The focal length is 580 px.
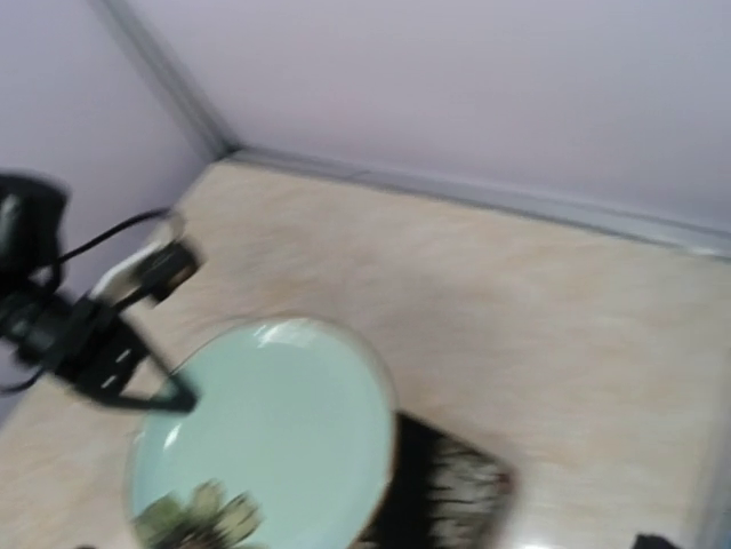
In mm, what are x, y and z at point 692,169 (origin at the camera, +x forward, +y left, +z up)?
(448, -281, 89)

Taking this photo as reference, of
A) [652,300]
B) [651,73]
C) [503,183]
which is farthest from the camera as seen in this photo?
[503,183]

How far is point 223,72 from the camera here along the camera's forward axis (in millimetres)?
762

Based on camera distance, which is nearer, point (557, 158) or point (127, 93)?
point (557, 158)

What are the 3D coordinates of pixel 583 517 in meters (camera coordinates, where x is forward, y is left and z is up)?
(0.382, -0.159, -0.172)

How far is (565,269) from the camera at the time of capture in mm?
513

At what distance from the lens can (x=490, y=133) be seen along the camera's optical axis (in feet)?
1.85

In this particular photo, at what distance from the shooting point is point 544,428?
0.43 meters

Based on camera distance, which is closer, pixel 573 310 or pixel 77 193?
pixel 573 310

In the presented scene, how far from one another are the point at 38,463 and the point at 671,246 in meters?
0.74

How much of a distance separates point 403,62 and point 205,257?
365 mm

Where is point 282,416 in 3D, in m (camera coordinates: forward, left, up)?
(0.382, 0.052, -0.095)

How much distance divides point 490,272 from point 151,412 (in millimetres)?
327

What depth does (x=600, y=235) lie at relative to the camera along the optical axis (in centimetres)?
52.0

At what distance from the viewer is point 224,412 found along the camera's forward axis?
0.40m

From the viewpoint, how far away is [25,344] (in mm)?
395

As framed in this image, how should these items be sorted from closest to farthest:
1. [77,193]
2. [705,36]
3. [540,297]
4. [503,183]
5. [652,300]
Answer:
[705,36] < [652,300] < [540,297] < [503,183] < [77,193]

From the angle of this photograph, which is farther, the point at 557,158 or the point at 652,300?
the point at 557,158

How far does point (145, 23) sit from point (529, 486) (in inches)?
29.90

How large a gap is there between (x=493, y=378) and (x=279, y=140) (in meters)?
0.50

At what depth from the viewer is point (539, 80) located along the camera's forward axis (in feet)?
1.56

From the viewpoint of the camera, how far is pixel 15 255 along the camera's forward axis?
15.35 inches

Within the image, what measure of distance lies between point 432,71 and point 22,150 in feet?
1.77
